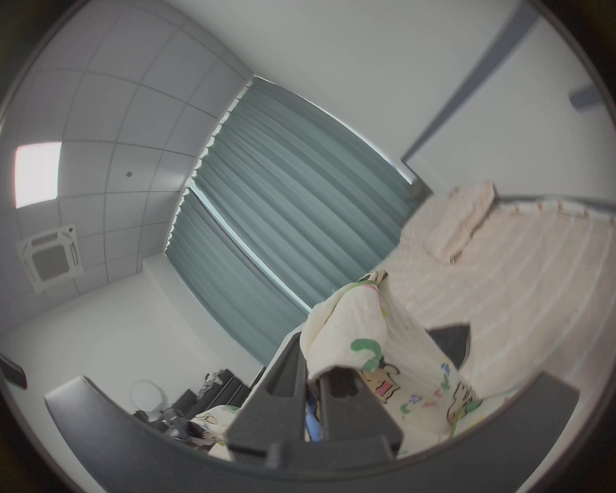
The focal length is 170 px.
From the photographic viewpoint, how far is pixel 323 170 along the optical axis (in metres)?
1.55

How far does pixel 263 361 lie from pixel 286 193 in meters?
2.71

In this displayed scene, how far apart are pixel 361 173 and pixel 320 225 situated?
0.66 meters

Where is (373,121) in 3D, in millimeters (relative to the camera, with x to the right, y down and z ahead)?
(452, -847, 910)

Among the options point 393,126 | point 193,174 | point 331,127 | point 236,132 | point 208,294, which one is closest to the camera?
point 393,126

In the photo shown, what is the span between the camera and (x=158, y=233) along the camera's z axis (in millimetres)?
2245

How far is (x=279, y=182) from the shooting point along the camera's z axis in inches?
67.05

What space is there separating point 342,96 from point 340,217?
1.05 meters

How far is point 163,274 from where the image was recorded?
236.2cm

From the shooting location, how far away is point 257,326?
2.26 metres

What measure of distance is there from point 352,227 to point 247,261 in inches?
52.47

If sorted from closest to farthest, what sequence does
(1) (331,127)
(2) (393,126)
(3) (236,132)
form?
(2) (393,126) < (1) (331,127) < (3) (236,132)

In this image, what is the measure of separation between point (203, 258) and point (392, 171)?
2.69 m

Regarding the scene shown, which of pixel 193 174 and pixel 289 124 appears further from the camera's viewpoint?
pixel 193 174

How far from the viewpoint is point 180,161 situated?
1725mm

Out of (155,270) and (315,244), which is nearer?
(315,244)

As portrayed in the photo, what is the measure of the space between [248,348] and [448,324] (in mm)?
2916

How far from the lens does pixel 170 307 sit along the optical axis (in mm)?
2165

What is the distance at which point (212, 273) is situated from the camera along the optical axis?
2.28 m

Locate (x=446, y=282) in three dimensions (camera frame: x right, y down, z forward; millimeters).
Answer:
(510, 131, 491)

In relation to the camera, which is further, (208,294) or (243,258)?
(208,294)

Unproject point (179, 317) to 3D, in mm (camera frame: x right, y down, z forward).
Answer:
(-2056, 1145, 2143)

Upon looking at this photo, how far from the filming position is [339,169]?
1512 mm
